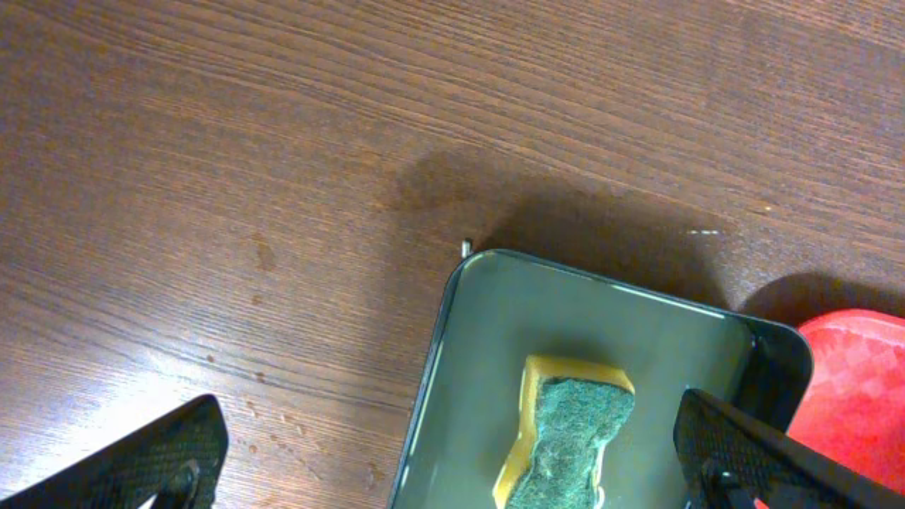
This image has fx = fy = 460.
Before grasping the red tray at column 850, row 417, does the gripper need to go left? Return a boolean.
false

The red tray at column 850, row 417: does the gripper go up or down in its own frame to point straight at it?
down

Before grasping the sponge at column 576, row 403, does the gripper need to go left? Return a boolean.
false

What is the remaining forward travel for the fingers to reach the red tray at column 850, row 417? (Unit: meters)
0.133

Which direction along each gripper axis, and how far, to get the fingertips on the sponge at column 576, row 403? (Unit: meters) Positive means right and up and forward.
(0.065, -0.105, 0.112)

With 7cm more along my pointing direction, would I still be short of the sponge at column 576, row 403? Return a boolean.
true

